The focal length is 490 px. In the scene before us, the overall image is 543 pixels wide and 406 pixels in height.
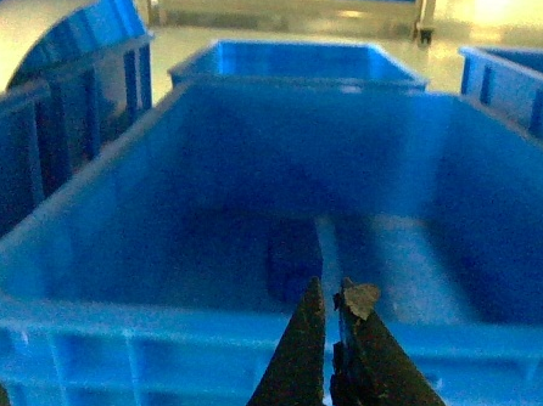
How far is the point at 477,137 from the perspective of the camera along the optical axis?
474 millimetres

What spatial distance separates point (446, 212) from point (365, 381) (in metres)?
0.515

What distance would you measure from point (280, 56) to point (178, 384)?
865 mm

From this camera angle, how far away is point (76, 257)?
9.81 inches

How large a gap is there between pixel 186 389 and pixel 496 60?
79.1 cm

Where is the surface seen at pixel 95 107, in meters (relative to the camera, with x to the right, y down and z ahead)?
(-0.243, -0.133, 0.685)

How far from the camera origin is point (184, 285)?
465 millimetres

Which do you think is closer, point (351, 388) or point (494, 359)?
point (351, 388)

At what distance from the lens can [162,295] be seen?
0.437m

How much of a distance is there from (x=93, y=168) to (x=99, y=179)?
20 millimetres

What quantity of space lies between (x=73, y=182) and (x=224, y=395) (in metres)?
0.161

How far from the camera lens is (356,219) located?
591 millimetres

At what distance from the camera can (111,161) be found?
31.1cm

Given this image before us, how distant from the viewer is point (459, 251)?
51.3 centimetres

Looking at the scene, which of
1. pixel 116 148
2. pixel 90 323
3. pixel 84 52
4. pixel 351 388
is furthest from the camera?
pixel 84 52

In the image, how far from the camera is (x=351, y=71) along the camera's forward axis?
944mm

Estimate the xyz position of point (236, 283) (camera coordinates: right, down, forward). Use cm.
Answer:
(-3.3, 7.7, 47.2)

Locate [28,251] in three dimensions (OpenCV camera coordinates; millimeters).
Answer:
(-100, 20, 207)

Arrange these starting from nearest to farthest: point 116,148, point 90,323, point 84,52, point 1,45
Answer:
point 90,323, point 116,148, point 1,45, point 84,52

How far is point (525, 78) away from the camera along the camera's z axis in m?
0.681

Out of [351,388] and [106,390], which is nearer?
[351,388]

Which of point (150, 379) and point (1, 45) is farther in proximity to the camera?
point (1, 45)
